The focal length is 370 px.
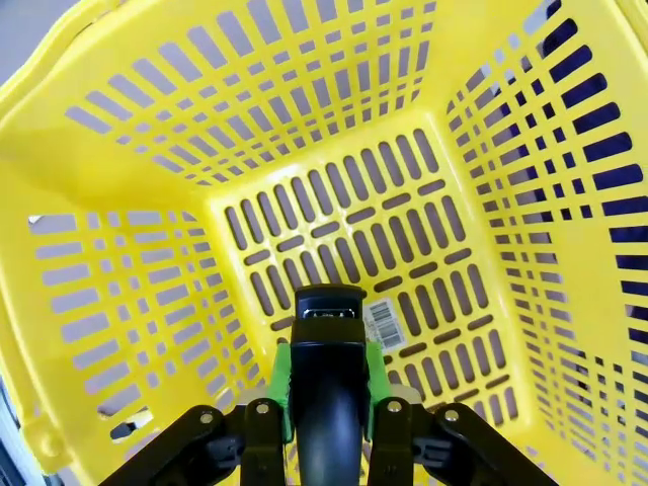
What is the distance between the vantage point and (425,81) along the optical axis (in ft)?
0.686

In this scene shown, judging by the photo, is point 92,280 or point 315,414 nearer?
point 315,414

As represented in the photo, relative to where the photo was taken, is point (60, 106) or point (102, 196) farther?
point (102, 196)

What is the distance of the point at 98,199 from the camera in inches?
6.44

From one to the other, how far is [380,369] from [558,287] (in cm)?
12.7

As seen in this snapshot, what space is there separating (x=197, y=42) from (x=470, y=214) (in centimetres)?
21.1

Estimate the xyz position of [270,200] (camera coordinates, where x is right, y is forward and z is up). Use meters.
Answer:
(-0.040, 0.268, 0.039)

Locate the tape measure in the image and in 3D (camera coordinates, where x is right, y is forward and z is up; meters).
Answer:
[325, 339], at (0.000, 0.120, -0.028)

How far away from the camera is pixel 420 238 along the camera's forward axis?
26.1 cm

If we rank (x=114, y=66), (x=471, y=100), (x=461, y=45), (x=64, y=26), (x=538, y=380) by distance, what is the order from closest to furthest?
(x=64, y=26) < (x=114, y=66) < (x=461, y=45) < (x=471, y=100) < (x=538, y=380)

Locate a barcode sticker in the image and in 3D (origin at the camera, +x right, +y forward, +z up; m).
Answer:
[384,323], at (0.043, 0.263, -0.051)

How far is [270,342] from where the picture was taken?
10.75 inches

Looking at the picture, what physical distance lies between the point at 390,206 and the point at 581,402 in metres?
0.191

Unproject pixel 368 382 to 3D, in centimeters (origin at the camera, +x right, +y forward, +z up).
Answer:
(1.4, 11.7, -4.3)

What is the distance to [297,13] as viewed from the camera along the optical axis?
0.121 meters

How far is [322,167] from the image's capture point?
10.34 inches

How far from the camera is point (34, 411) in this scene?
9.4 centimetres

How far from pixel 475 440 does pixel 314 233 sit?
0.662 ft

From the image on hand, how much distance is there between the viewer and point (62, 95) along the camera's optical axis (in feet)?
0.343
